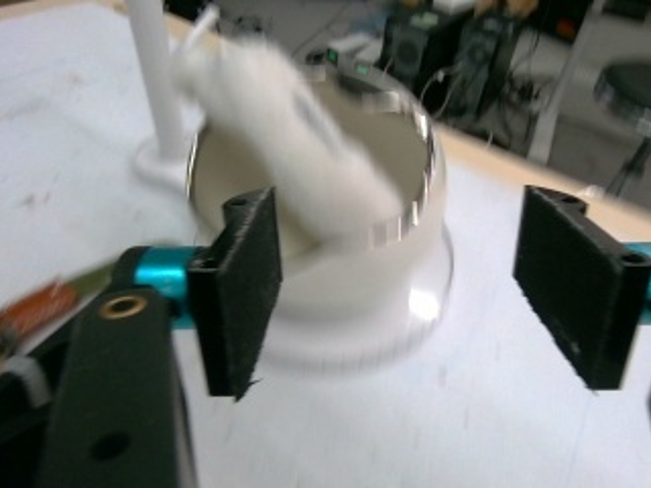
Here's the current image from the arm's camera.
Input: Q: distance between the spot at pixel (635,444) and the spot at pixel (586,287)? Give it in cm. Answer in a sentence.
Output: The 3D distance between the spot at pixel (635,444) and the spot at pixel (586,287) comes to 20.0 cm.
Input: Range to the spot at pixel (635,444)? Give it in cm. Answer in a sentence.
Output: The spot at pixel (635,444) is at a depth of 21.5 cm.
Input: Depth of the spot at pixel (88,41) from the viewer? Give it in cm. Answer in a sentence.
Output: Looking through the camera, the spot at pixel (88,41) is about 49.9 cm away.
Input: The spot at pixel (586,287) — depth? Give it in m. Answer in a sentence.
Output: From where the picture was taken, the spot at pixel (586,287) is about 0.080 m away.
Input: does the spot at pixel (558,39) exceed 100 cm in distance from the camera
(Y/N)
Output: Y.
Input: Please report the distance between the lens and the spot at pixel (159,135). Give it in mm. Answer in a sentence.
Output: The spot at pixel (159,135) sits 325 mm from the camera.
